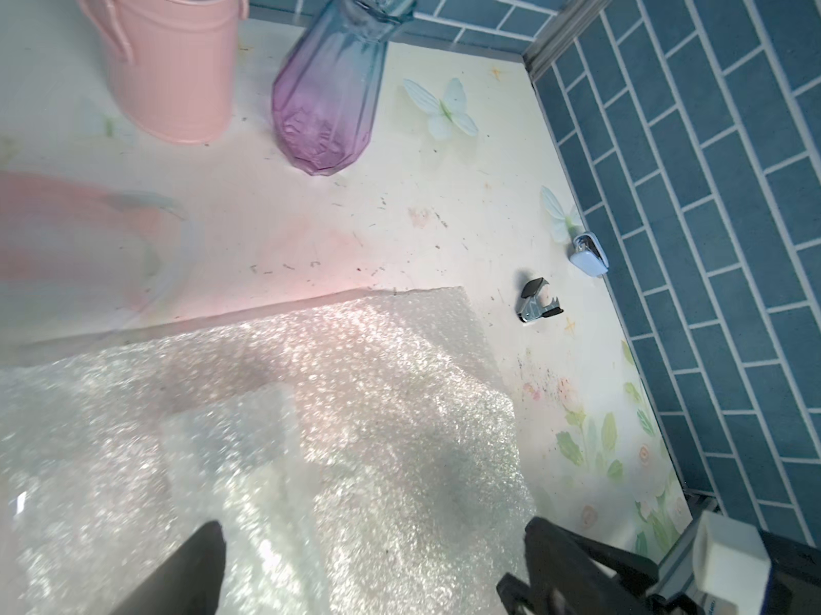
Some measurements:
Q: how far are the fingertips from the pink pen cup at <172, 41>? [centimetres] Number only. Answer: 27.4
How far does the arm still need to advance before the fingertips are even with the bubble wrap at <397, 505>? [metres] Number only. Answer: 0.144
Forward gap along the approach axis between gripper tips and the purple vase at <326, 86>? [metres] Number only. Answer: 0.256
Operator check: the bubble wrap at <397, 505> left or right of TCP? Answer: right
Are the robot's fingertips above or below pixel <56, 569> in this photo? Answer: Above.
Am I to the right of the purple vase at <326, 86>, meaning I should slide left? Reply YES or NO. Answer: YES.
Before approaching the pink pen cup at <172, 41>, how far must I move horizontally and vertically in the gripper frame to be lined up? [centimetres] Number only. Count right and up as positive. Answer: -12.4, 13.9
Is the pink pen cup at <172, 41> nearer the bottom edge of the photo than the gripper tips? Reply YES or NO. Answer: NO.
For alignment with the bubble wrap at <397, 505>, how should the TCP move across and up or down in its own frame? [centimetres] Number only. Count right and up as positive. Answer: 2.0, -18.1
